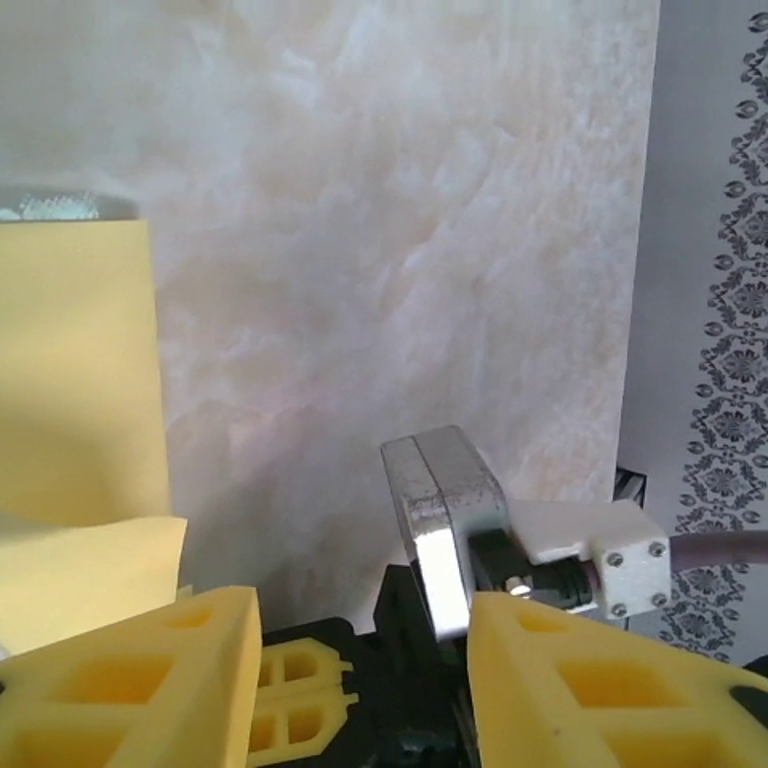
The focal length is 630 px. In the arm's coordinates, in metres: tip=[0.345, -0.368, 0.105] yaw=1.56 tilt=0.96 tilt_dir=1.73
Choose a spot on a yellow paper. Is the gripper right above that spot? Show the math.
Yellow paper: pixel (13, 436)
Where the gripper would land: (52, 469)
Offset right in the image ≈ -0.007 m
Offset up in the image ≈ 0.011 m
Image right, in the arm's axes = (cos(yaw), sin(yaw)) = (cos(1.56), sin(1.56)) = (0.011, 1.000)
Image up, in the arm's axes = (-sin(yaw), cos(yaw)) = (-1.000, 0.011)
Move = offset right × image right + offset up × image up = -0.007 × (0.011, 1.000) + 0.011 × (-1.000, 0.011) = (-0.011, -0.007) m
New position = tip + move = (0.345, -0.368) + (-0.011, -0.007) = (0.334, -0.375) m
Length of the move = √((-0.011)² + (-0.007)²) = 0.013 m
Lined up (within 0.02 m)? 0.013 < 0.02, so yes
